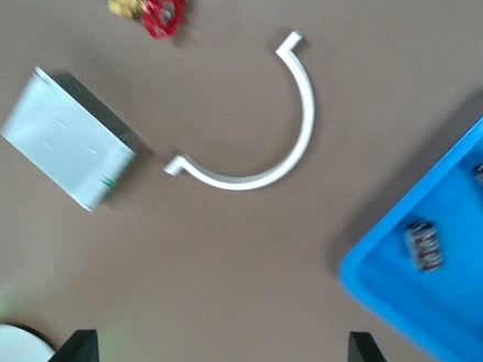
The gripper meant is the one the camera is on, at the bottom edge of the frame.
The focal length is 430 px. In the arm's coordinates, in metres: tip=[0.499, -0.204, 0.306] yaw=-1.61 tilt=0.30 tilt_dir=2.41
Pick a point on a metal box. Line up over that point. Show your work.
Metal box: pixel (69, 137)
Where the gripper would land: (293, 166)
Offset right in the picture ≈ -0.241 m
Offset up in the picture ≈ 0.031 m
Picture right, in the arm's axes = (cos(yaw), sin(yaw)) = (cos(-1.61), sin(-1.61)) = (-0.039, -0.999)
Picture up, in the arm's axes = (-sin(yaw), cos(yaw)) = (0.999, -0.039)
Move = offset right · picture right + offset up · picture up = -0.241 · (-0.039, -0.999) + 0.031 · (0.999, -0.039) = (0.040, 0.240) m
New position = tip + move = (0.499, -0.204) + (0.040, 0.240) = (0.539, 0.036) m
Length of the move = √(0.040² + 0.240²) = 0.243 m
Lined up already (within 0.02 m)? 0.243 ≥ 0.02, so no
